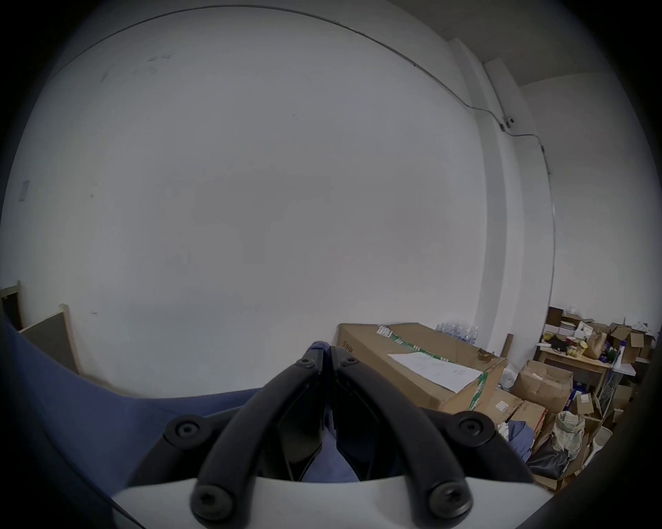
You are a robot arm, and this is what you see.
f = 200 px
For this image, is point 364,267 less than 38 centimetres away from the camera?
No.
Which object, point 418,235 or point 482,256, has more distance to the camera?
Point 482,256.
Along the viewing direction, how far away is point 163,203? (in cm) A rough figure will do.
Around 58 centimetres.
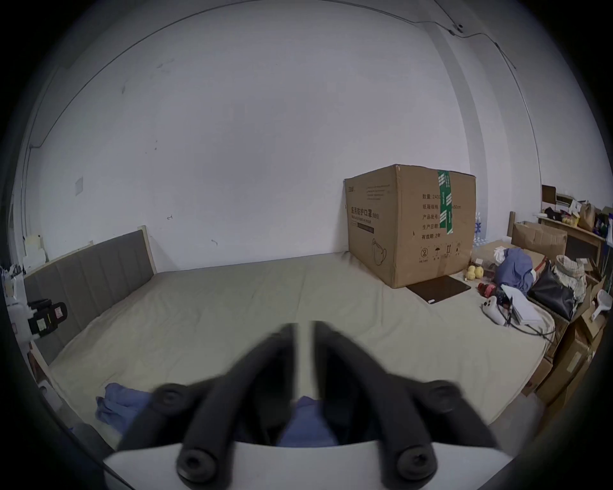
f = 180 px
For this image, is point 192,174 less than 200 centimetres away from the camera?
Yes.
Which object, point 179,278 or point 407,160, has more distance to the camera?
Point 407,160.
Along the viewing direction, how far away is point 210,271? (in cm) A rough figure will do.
Around 106 centimetres.
